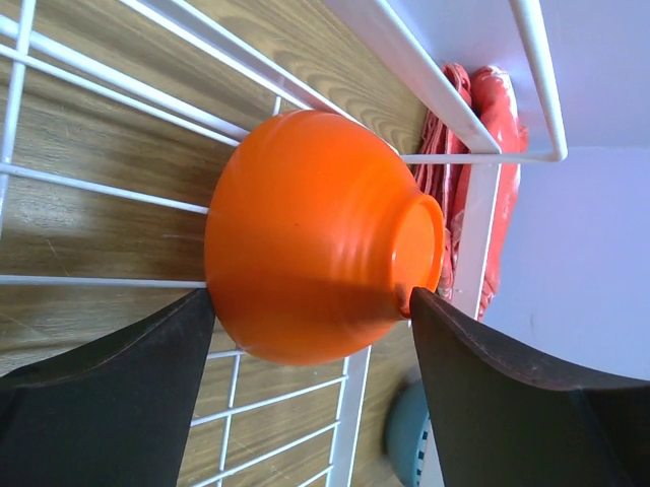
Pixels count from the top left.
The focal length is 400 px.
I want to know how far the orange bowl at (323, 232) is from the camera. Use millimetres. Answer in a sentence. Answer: Seen from the camera, the orange bowl at (323, 232) lies at a depth of 119 millimetres.
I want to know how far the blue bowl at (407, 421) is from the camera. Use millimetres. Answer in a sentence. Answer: Seen from the camera, the blue bowl at (407, 421) lies at a depth of 369 millimetres.
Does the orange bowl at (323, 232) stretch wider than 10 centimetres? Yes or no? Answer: No
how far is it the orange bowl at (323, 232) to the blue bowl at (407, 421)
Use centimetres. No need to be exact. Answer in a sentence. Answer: Between the orange bowl at (323, 232) and the blue bowl at (407, 421), the distance is 31 centimetres.
